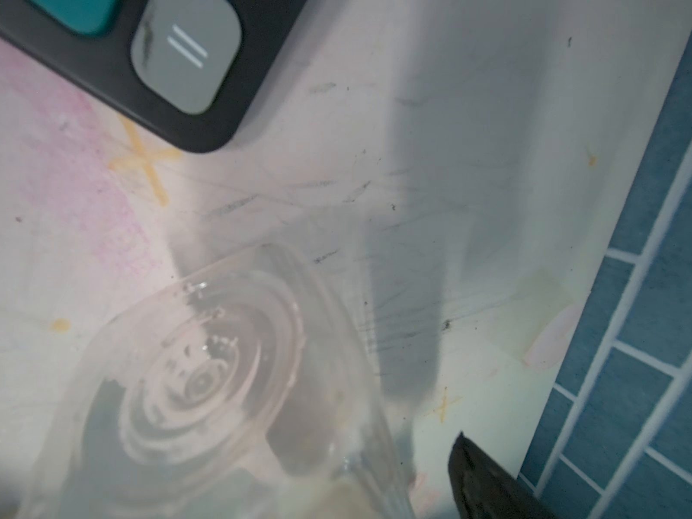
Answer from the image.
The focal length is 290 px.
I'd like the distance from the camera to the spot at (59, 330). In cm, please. 7.9 cm
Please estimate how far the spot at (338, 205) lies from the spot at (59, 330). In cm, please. 9.9 cm
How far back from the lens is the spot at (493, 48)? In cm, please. 12.1 cm
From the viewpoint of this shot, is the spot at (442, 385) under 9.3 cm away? No
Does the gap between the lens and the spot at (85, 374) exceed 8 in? No
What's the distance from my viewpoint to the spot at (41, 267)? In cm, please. 7.3 cm
